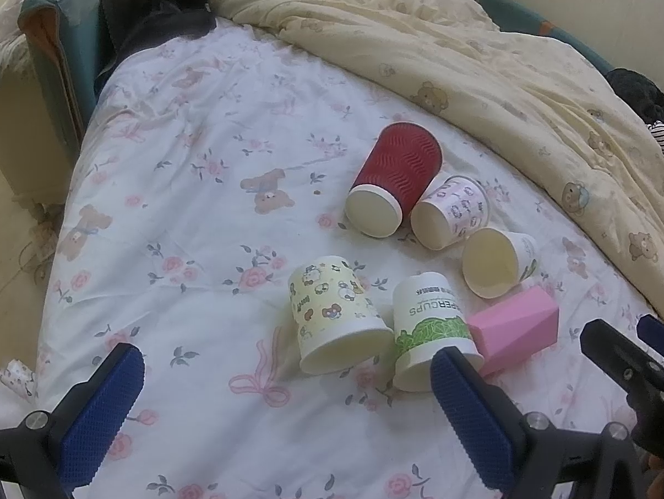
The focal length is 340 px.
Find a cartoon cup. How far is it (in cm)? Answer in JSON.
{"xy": [340, 326], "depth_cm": 21.2}
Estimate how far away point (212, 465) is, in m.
0.193
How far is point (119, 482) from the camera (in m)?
0.163
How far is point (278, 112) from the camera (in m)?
0.462
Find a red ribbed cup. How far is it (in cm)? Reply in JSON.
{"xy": [404, 159], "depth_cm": 33.8}
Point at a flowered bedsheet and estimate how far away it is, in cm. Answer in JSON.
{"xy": [224, 149], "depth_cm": 39.7}
